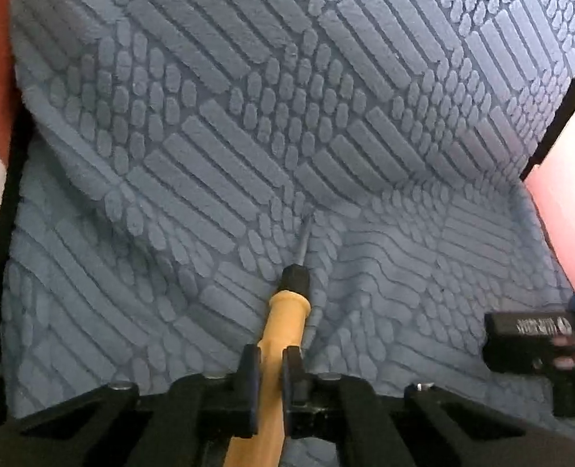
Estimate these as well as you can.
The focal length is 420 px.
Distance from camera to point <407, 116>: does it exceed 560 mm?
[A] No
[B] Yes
A

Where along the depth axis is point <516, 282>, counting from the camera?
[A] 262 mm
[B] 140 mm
A

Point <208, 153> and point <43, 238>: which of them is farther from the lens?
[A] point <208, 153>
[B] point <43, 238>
A

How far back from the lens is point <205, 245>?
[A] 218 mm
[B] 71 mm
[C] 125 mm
A

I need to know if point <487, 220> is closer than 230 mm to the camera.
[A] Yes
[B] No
B

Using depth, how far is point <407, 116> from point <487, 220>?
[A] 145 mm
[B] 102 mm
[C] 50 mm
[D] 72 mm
B

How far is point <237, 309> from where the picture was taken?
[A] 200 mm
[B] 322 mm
A

